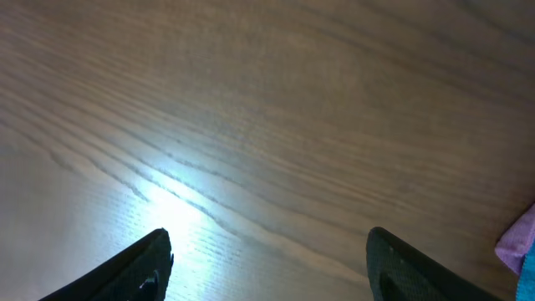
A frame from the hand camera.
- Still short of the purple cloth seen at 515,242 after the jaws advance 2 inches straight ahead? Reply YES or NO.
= YES
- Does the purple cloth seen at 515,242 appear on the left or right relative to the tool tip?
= right
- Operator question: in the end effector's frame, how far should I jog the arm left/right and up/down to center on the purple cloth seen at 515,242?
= right: 7.8 inches, down: 3.3 inches
